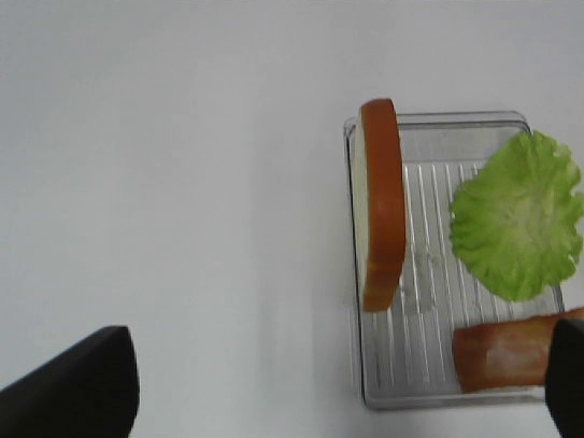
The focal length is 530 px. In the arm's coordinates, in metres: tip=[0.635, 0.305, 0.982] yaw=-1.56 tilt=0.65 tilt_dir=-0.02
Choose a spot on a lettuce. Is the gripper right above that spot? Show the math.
Lettuce: pixel (517, 241)
Where the gripper would land: (324, 373)
Offset right in the picture ≈ 0.134 m
Offset up in the picture ≈ 0.090 m
Picture right, in the arm's axes = (cos(yaw), sin(yaw)) = (cos(-1.56), sin(-1.56)) = (0.011, -1.000)
Picture up, in the arm's axes = (-sin(yaw), cos(yaw)) = (1.000, 0.011)
Move = offset right × picture right + offset up × picture up = 0.134 × (0.011, -1.000) + 0.090 × (1.000, 0.011) = (0.091, -0.133) m
New position = tip + move = (0.635, 0.305) + (0.091, -0.133) = (0.726, 0.172) m
Distance to move = √(0.091² + (-0.133)²) = 0.161 m
Lined up (within 0.02 m)? 0.161 ≥ 0.02, so no
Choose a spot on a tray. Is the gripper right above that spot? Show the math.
Tray: pixel (402, 341)
Where the gripper would land: (324, 373)
Offset right in the picture ≈ 0.054 m
Offset up in the picture ≈ 0.021 m
Picture right, in the arm's axes = (cos(yaw), sin(yaw)) = (cos(-1.56), sin(-1.56)) = (0.011, -1.000)
Picture up, in the arm's axes = (-sin(yaw), cos(yaw)) = (1.000, 0.011)
Move = offset right × picture right + offset up × picture up = 0.054 × (0.011, -1.000) + 0.021 × (1.000, 0.011) = (0.022, -0.054) m
New position = tip + move = (0.635, 0.305) + (0.022, -0.054) = (0.657, 0.251) m
Distance to move = √(0.022² + (-0.054)²) = 0.058 m
Lined up (within 0.02 m)? 0.058 ≥ 0.02, so no
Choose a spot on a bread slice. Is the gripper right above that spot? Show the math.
Bread slice: pixel (376, 168)
Where the gripper would land: (324, 373)
Offset right in the picture ≈ 0.023 m
Offset up in the picture ≈ 0.101 m
Picture right, in the arm's axes = (cos(yaw), sin(yaw)) = (cos(-1.56), sin(-1.56)) = (0.011, -1.000)
Picture up, in the arm's axes = (-sin(yaw), cos(yaw)) = (1.000, 0.011)
Move = offset right × picture right + offset up × picture up = 0.023 × (0.011, -1.000) + 0.101 × (1.000, 0.011) = (0.101, -0.022) m
New position = tip + move = (0.635, 0.305) + (0.101, -0.022) = (0.736, 0.283) m
Distance to move = √(0.101² + (-0.022)²) = 0.103 m
Lined up (within 0.02 m)? 0.103 ≥ 0.02, so no
